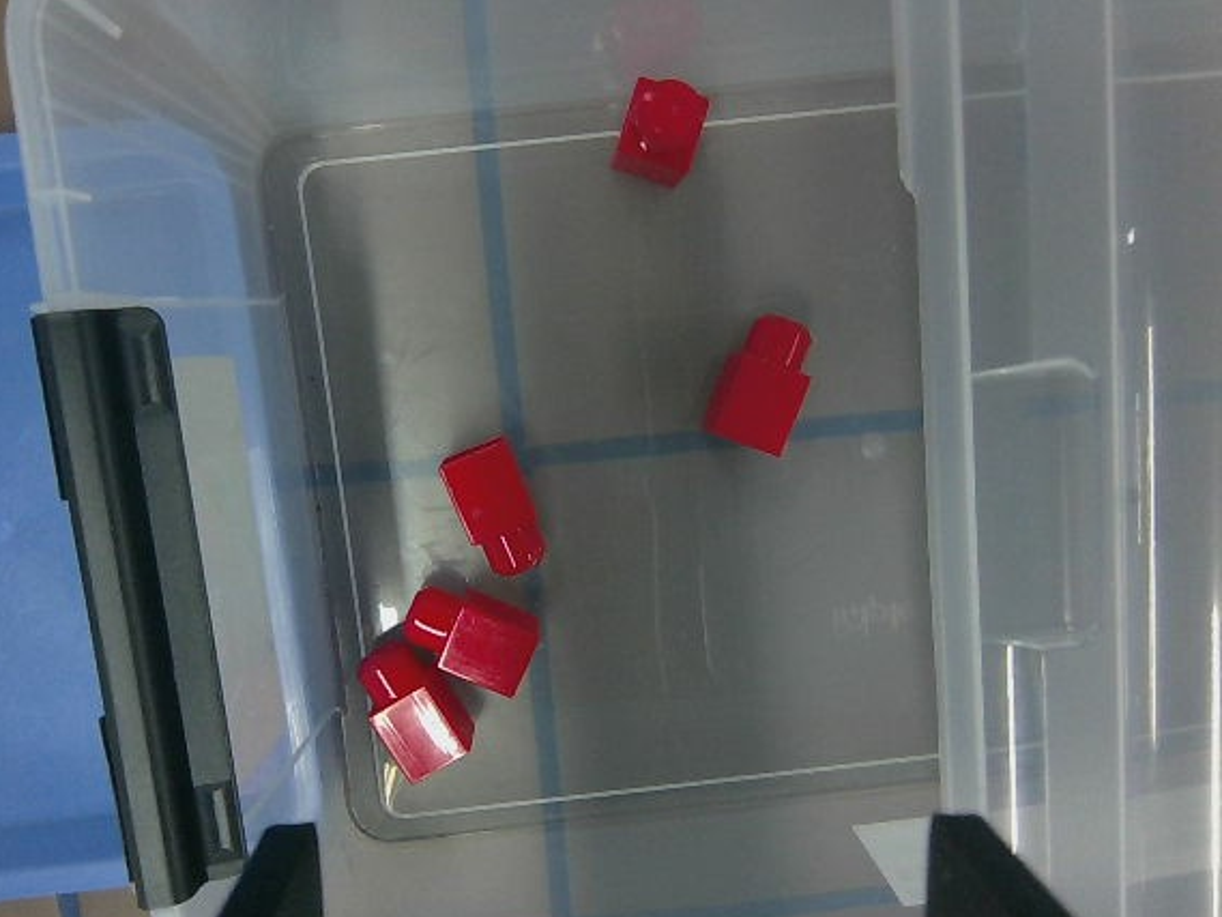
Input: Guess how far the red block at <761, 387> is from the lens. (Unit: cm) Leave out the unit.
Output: 41.7
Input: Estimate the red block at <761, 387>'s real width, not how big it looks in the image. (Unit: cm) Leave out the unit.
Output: 3.5
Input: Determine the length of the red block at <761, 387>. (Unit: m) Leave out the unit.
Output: 0.056
